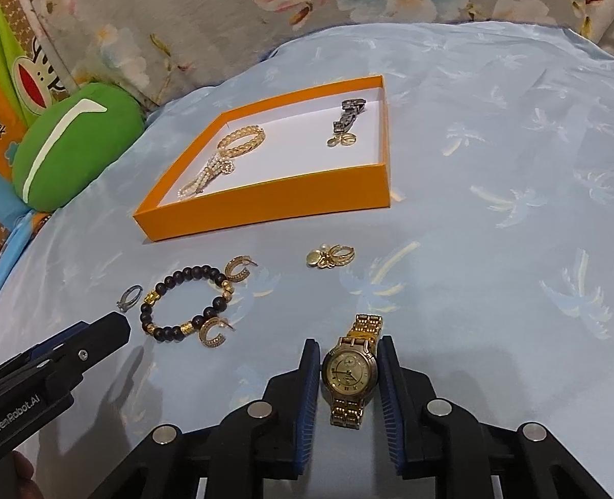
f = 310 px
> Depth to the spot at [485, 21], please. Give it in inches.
15.2
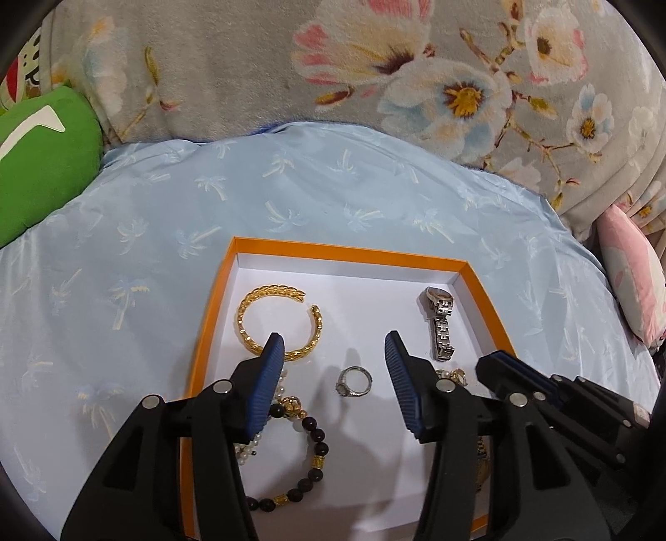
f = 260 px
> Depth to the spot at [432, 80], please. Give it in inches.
10.9
